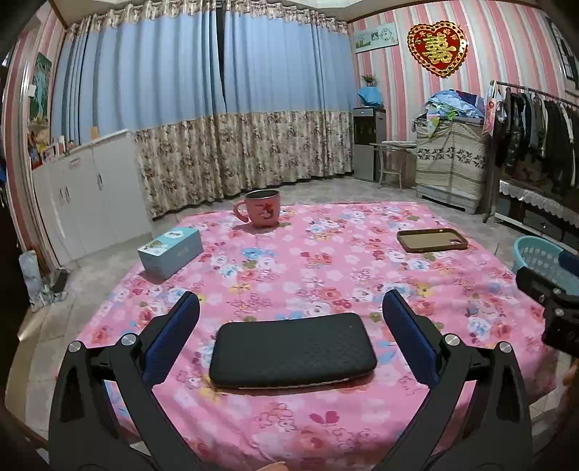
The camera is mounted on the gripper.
Is distance camera to the table @ (326, 261) smaller than 0.5 m? Answer yes or no.
=> Yes
Estimate depth: the surface at (268, 87). Tell me briefly.
=> About 2.23 m from the camera.
Of the surface at (360, 216) and the surface at (168, 299), which has the smaller depth? Tell me briefly.
=> the surface at (168, 299)
Between the table @ (326, 261) and the surface at (208, 51), what's the distance? Tell me briefly.
=> It's about 2.54 m.
Distance from camera to the surface at (293, 138): does it exceed 1.1 m? Answer yes or no.
=> Yes
the depth at the surface at (182, 180)? Tell me briefly.
=> Looks like 2.14 m.
